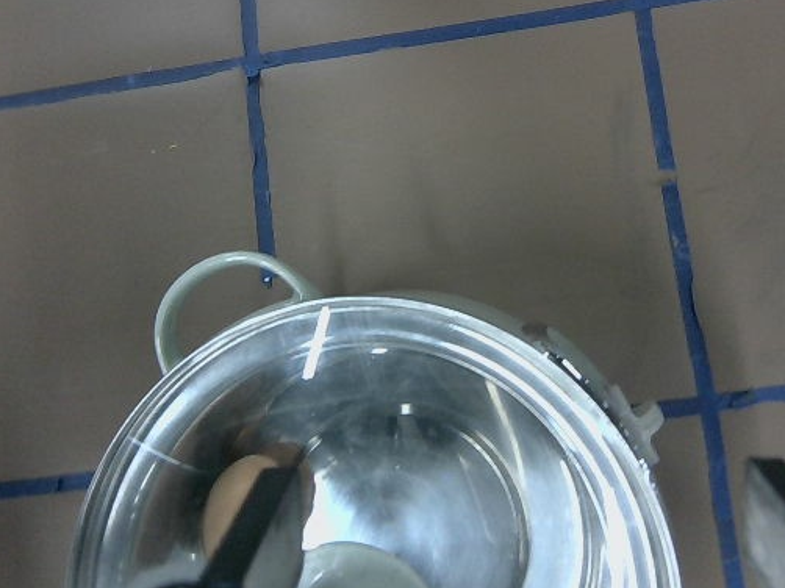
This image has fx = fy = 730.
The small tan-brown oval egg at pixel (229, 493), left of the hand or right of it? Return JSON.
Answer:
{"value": "left"}
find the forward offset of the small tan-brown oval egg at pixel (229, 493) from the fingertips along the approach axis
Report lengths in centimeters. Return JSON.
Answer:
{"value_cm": 17.3}
